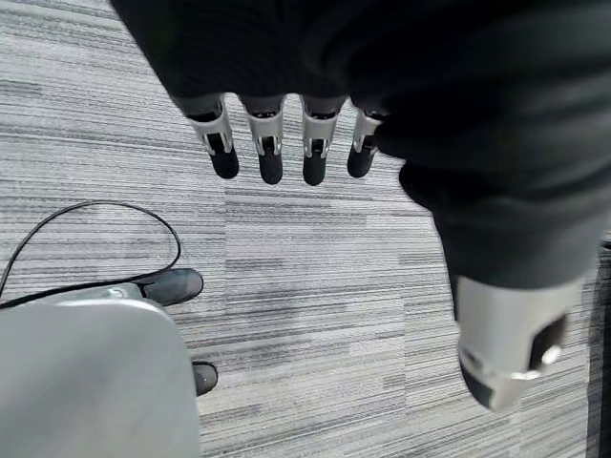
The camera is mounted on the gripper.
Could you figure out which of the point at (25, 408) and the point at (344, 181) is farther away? The point at (344, 181)
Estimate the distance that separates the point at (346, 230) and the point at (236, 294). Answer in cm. About 28.4 cm
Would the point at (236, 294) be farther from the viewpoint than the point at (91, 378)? Yes
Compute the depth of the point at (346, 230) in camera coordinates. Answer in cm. About 69.4 cm
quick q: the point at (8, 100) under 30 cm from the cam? No
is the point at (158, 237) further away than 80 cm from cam No
